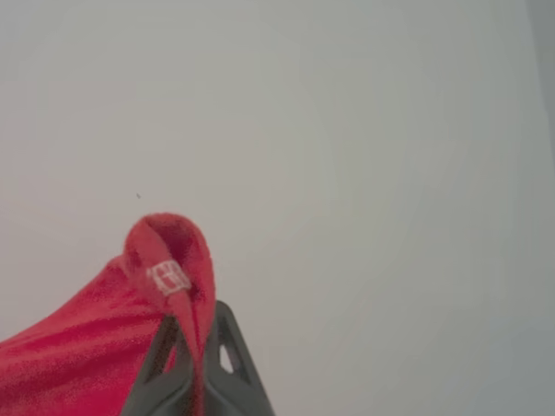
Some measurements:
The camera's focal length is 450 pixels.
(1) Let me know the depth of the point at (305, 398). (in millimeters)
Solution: 297
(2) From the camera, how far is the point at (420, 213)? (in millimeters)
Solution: 427
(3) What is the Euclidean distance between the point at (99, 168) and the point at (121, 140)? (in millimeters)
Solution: 32
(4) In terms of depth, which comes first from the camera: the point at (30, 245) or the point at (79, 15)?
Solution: point at (30, 245)
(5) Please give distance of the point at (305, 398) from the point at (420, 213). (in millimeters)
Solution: 205
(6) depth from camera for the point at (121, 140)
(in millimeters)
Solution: 391
